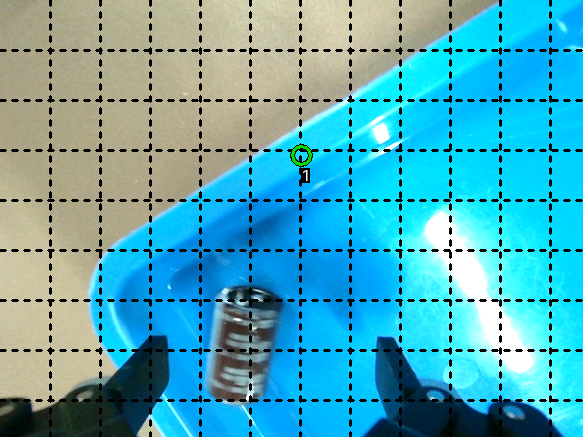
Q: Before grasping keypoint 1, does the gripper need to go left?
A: No
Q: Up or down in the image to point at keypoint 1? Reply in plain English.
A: Needs to go up.
